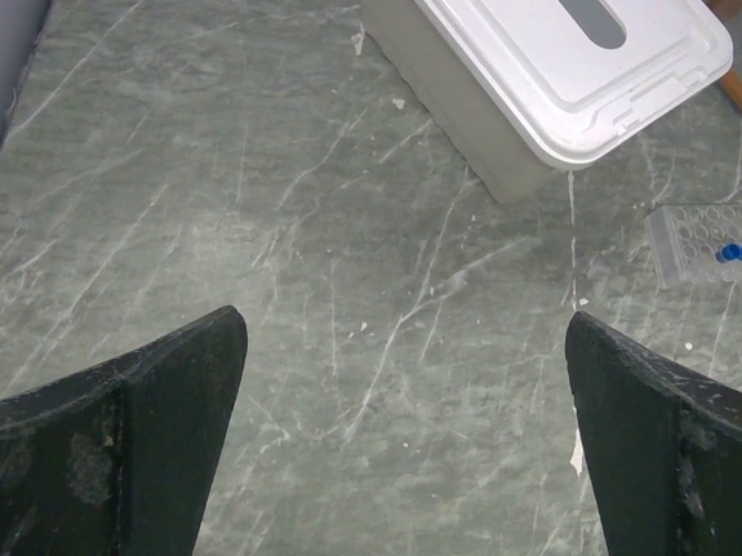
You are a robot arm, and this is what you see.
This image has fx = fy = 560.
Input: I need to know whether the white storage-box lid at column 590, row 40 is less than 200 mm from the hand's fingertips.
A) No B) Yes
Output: A
